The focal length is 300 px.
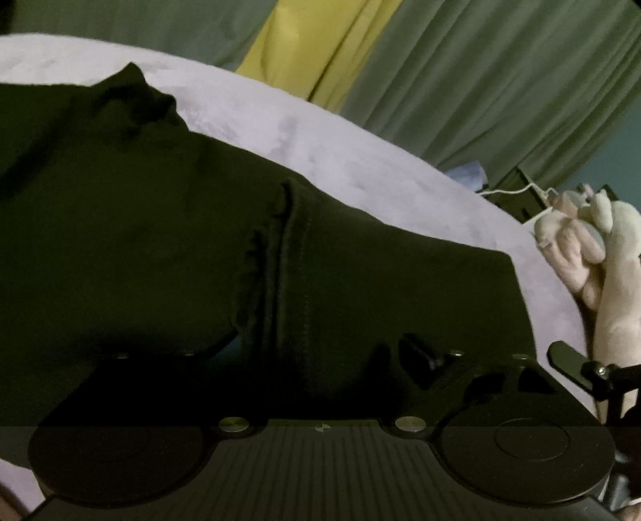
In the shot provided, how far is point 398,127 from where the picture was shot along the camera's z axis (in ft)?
3.485

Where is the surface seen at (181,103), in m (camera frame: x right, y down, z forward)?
(-0.143, -0.166, 0.250)

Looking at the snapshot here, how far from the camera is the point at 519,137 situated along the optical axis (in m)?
1.040

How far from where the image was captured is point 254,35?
69.3 cm

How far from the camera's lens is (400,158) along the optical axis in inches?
16.22

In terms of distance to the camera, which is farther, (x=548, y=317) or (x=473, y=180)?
(x=473, y=180)

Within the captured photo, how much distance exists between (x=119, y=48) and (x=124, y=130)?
0.308 m

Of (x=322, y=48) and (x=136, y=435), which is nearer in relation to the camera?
(x=136, y=435)

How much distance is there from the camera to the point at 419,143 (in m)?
1.115

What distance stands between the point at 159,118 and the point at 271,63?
2.494ft

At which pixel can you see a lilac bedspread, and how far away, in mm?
(320, 136), 332 mm

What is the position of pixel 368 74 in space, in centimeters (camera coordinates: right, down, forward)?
(16.7, -66.9, 88.2)

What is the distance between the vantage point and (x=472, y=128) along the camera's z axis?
3.403ft

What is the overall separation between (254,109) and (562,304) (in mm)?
588

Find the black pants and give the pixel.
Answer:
(199, 247)

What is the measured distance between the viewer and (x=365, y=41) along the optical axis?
2.555 ft

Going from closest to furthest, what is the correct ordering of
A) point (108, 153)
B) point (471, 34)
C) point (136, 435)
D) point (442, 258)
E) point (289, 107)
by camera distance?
point (136, 435) → point (108, 153) → point (442, 258) → point (289, 107) → point (471, 34)

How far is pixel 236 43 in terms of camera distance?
0.711 m

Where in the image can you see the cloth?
(320, 360)

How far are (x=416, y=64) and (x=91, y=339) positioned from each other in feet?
3.725
